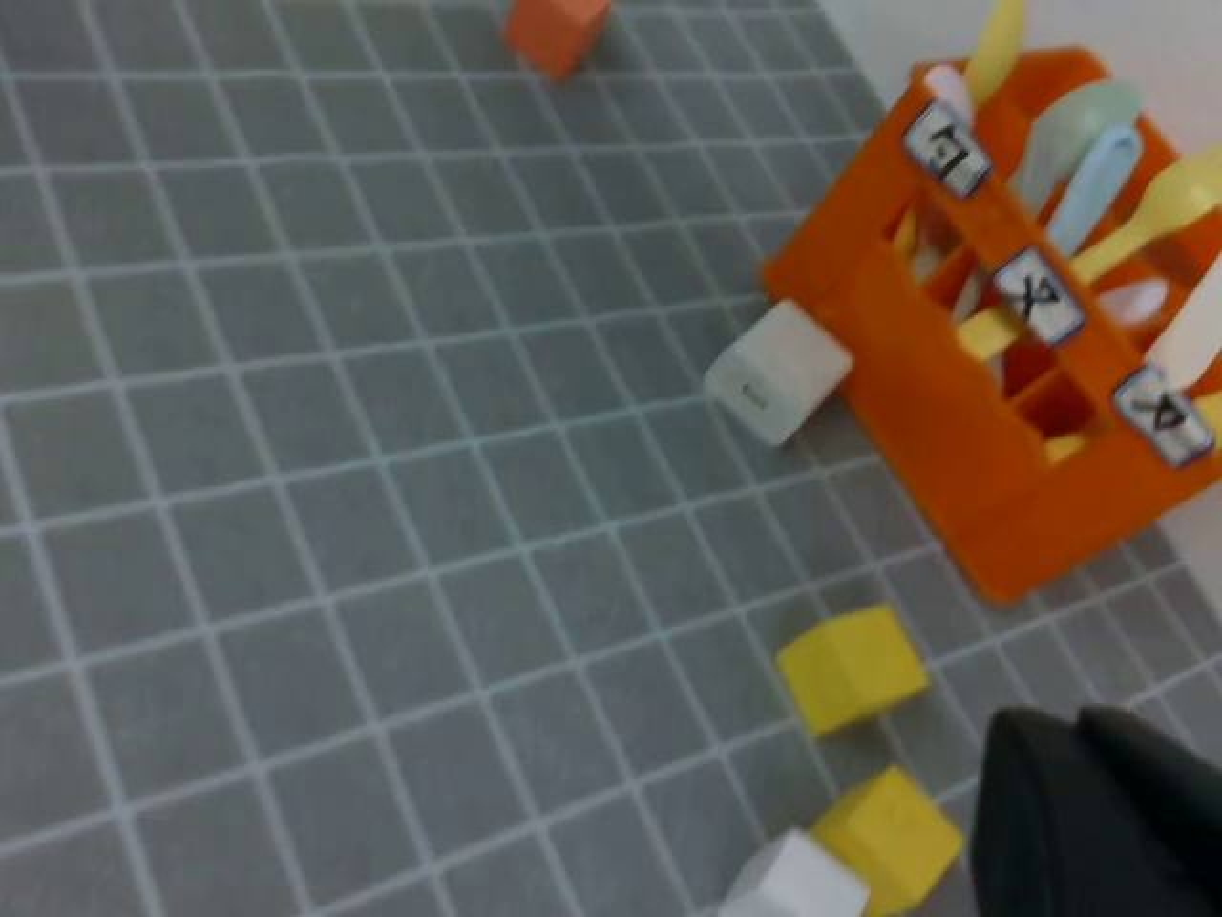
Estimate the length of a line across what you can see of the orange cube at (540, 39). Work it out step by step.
True span ≈ 4.4 cm
Opposite edges: (505, 39), (594, 39)
Span in pixels = 594 - 505 = 89 px
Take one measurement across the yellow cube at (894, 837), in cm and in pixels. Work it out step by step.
True span ≈ 3.8 cm
Opposite edges: (856, 872), (933, 803)
Span in pixels = √((933 - 856)² + (872 - 803)²) = 103 px
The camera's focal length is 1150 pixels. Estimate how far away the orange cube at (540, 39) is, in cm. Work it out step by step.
Distance = focal length × true span / span in pixels = 1150 × 4.4 / 89 = 56.9 cm
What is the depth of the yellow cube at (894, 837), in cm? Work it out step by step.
Distance = focal length × true span / span in pixels = 1150 × 3.8 / 103 = 42.4 cm
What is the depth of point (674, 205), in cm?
56.3
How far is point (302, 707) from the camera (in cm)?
37.5
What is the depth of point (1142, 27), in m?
0.567
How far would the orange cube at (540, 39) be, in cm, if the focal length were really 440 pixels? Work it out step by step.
Distance = focal length × true span / span in pixels = 440 × 4.4 / 89 = 21.8 cm
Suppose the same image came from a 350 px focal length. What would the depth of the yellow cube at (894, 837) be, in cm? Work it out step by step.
Distance = focal length × true span / span in pixels = 350 × 3.8 / 103 = 12.9 cm
